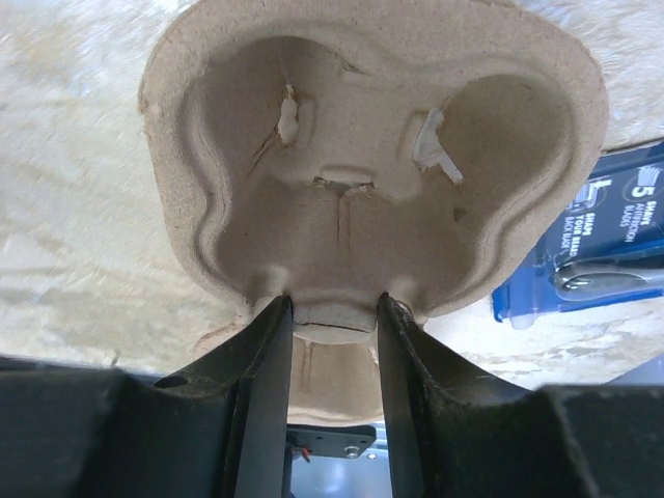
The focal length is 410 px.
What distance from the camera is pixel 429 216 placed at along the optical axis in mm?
140

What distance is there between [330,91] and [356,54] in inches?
1.72

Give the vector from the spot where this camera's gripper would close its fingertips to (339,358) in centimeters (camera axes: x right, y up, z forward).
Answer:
(0.1, -2.3, 1.4)

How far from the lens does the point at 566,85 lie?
0.256 feet

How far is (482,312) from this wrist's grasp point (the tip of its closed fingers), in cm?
10.9

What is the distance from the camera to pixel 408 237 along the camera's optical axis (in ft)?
0.47

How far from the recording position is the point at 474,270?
12.6 centimetres

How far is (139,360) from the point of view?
10.75 inches

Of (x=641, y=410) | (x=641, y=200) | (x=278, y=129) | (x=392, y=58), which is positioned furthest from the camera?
(x=641, y=200)

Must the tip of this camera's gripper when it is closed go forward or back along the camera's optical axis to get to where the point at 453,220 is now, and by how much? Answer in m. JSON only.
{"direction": "back", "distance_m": 0.020}

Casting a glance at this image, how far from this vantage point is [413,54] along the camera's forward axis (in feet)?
0.25

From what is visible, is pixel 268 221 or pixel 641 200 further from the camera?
pixel 641 200

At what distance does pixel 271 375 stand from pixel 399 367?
0.098 ft

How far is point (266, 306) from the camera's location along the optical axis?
138mm

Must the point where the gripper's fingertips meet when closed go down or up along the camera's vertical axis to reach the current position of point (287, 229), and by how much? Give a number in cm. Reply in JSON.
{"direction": "up", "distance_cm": 2.7}

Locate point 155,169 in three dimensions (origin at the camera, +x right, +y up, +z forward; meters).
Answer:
(-0.043, 0.020, 0.094)

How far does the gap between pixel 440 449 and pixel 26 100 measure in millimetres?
157

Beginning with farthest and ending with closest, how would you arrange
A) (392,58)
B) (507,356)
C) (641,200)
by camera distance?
(507,356), (641,200), (392,58)

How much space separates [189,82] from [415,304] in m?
0.10

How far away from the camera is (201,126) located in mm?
90

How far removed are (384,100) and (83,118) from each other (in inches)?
3.93

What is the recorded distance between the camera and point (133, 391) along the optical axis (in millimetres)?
39

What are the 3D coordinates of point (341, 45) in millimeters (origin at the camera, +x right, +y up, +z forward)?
(0, 39, 76)

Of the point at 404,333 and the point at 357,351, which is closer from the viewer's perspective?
the point at 404,333

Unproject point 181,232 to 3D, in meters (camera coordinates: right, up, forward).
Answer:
(-0.042, 0.006, 0.108)

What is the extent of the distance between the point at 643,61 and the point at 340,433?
0.33m

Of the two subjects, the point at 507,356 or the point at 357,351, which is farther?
the point at 507,356
